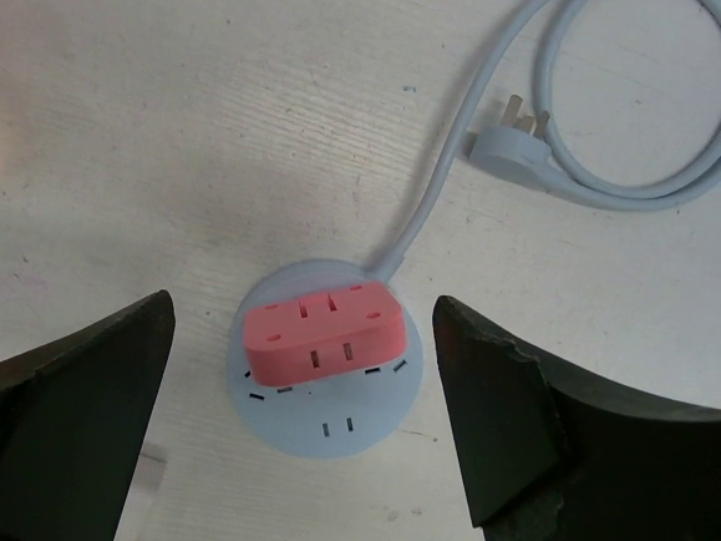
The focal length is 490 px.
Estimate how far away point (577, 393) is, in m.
0.077
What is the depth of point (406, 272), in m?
0.271
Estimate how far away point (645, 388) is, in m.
0.299
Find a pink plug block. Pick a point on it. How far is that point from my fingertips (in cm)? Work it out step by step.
Where the fingertips would meet: at (302, 307), depth ≈ 14.9 cm
Pink plug block: at (324, 333), depth ≈ 18.5 cm
Ahead = object depth - fingertip depth = 18.5 - 14.9 = 3.6 cm
Right of the fingertips ≈ 0.7 cm
Down from the fingertips ≈ 1.4 cm
Distance = √(ahead² + right² + down²) = √(3.6² + 0.7² + 1.4²) = 3.9 cm
